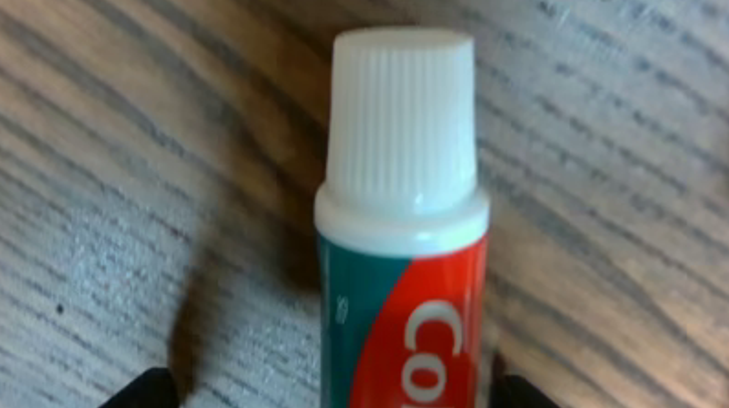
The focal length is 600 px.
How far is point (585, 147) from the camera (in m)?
0.085
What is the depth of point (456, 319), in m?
0.069
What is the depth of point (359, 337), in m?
0.069
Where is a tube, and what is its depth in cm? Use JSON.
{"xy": [402, 204], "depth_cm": 6.4}
